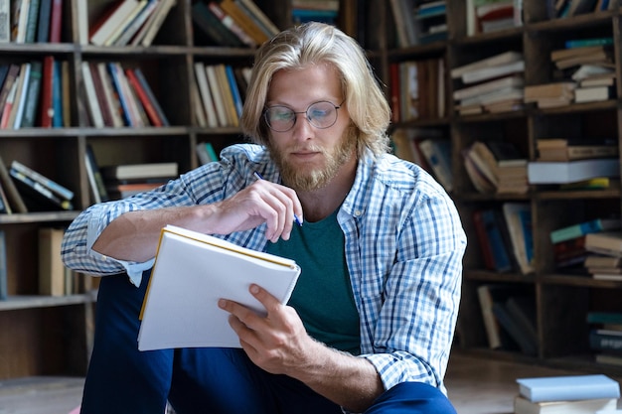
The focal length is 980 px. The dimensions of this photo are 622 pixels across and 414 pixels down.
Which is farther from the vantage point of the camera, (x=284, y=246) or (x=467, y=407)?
(x=467, y=407)

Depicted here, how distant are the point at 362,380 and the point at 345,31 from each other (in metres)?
2.89

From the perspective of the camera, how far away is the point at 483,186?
3.98 meters

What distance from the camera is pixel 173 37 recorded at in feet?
13.5

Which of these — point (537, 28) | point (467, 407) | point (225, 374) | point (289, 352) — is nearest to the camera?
point (289, 352)

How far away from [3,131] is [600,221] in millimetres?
2199

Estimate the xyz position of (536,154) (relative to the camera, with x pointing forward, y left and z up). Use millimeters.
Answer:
(3711, -851, 199)

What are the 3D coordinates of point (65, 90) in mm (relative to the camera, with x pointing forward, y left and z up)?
(3799, 952, 450)

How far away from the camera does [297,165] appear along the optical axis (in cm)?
201

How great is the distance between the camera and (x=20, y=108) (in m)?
3.68

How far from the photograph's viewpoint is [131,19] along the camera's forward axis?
12.8ft

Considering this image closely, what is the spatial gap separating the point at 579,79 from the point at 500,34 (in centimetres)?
41

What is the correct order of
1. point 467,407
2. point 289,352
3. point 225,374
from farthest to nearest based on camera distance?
1. point 467,407
2. point 225,374
3. point 289,352

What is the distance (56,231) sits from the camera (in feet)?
12.2

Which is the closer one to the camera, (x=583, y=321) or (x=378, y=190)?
(x=378, y=190)

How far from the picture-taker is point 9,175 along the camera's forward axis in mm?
3680

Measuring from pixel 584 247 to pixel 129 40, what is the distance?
6.42 feet

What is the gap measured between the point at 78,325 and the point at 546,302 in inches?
71.8

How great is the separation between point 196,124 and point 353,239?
2.15 metres

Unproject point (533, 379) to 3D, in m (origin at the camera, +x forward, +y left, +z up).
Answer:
(2.94, -0.67, -0.52)

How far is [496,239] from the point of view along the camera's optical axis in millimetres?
3973

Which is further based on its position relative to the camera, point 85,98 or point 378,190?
point 85,98

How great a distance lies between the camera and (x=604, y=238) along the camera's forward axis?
3.49 meters
